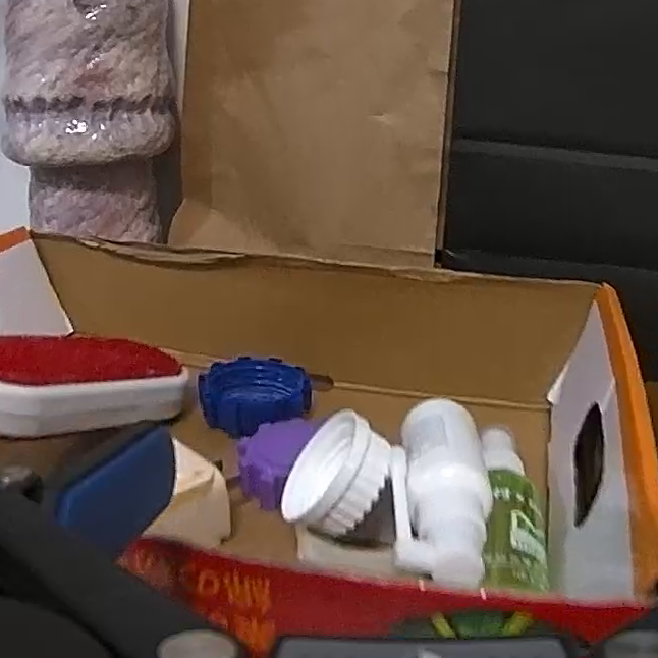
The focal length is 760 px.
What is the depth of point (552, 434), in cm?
34.4
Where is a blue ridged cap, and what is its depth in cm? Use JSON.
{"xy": [243, 395], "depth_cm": 33.5}
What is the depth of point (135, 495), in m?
0.11
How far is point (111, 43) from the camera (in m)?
0.47
